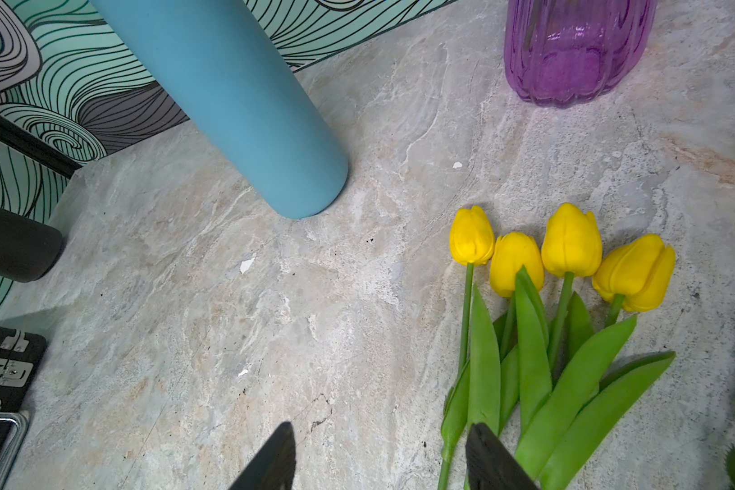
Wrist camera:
Input: To keep clear of the purple vase, which way should the gripper head, left or right, from the camera's view?
(A) right
(B) left
Output: B
Input: Dragging the purple vase to the right in the image: away from the centre or toward the centre?
(A) toward the centre
(B) away from the centre
Output: B
